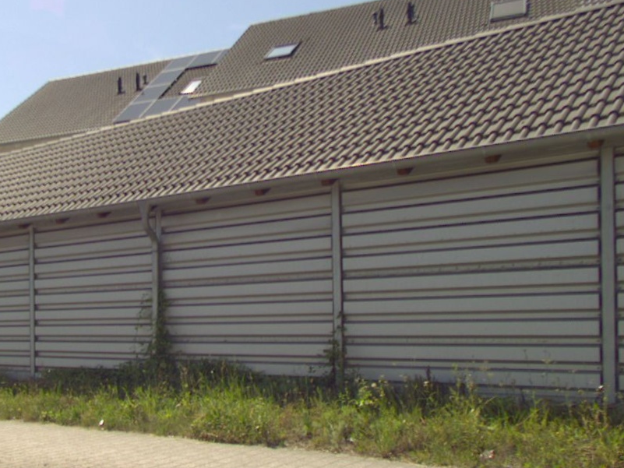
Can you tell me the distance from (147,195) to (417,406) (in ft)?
15.1

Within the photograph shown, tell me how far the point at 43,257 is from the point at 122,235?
175cm

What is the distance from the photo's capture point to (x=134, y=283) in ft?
35.9

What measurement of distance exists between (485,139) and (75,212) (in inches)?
224

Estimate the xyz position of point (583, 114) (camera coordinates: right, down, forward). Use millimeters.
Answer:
(2488, -1072, 8305)

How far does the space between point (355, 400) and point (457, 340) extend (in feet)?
4.11

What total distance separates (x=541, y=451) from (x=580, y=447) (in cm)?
29

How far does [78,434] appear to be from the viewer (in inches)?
350

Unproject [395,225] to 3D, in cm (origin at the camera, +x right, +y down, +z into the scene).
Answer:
(88, -8, 916)

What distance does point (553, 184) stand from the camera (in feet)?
27.7

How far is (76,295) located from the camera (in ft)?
38.0

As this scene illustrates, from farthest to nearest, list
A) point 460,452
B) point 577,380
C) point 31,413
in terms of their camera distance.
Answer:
point 31,413
point 577,380
point 460,452

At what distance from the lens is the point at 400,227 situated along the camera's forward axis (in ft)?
30.0

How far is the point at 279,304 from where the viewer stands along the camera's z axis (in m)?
9.73

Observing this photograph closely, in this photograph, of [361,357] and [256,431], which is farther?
[361,357]

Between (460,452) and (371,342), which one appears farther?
(371,342)

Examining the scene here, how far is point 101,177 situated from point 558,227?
6997 mm

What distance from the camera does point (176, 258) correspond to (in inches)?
419

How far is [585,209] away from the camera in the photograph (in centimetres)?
826

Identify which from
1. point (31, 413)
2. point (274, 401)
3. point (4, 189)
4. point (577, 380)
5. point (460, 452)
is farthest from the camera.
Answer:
point (4, 189)

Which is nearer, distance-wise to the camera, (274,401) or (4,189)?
(274,401)

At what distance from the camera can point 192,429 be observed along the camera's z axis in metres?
8.54

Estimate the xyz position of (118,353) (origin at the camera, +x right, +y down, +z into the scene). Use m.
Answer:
(-2.79, 1.67, 10.97)
